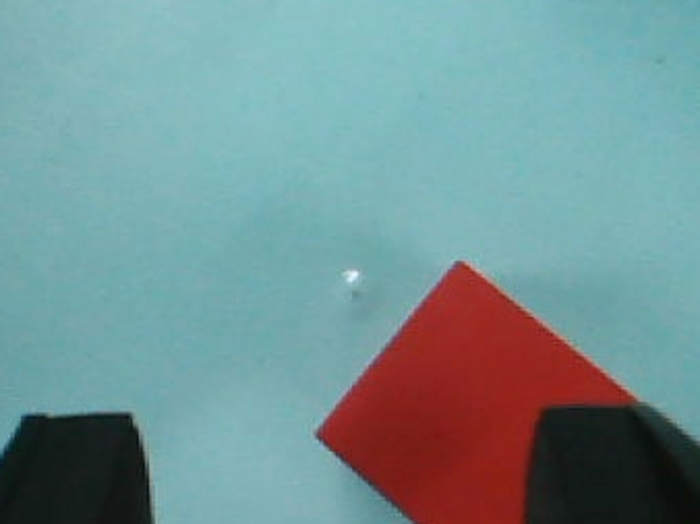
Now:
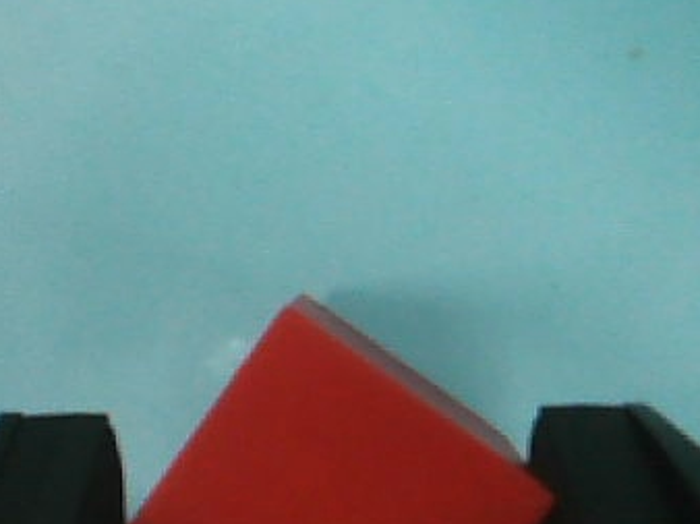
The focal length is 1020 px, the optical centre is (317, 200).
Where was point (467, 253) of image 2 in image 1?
[539, 218]
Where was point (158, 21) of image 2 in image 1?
[298, 44]
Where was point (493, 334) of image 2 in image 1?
[562, 281]
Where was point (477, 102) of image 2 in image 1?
[546, 101]
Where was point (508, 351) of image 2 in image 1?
[574, 294]
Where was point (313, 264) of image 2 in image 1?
[418, 226]
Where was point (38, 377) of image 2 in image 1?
[206, 314]
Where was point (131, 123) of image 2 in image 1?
[277, 120]
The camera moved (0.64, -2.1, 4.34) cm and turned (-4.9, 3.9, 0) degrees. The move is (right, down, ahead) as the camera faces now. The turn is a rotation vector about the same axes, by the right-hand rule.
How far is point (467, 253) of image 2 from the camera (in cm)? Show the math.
Match in image 1: (539, 218)
Lens distortion: small
Without the rotation = (539, 218) rotated by (4.9, -3.9, 0) degrees = (468, 131)
Parallax in y = 131 − 253 = -122 px
Pixels from centre = 131 − 200 = -69 px
Depth = (focal length × move down − pixels from centre × move ahead) ÷ parallax = (1020 × (-2.1) − (-69) × 4.34) ÷ (-122) = (-2142 − (-299.46)) ÷ (-122) = -1842.54 ÷ (-122) = 15.1 cm
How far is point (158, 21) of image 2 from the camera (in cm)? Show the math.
Match in image 1: (298, 44)
Lens distortion: small
Without the rotation = (298, 44) rotated by (4.9, -3.9, 0) degrees = (227, -47)
Parallax in x = 227 − 158 = 69 px
Pixels from centre = 227 − 317 = -90 px
Depth = (focal length × move right − pixels from centre × move ahead) ÷ parallax = (1020 × 0.64 − (-90) × 4.34) ÷ 69 = (652.8 − (-390.6)) ÷ 69 = 1043.4 ÷ 69 = 15.1 cm
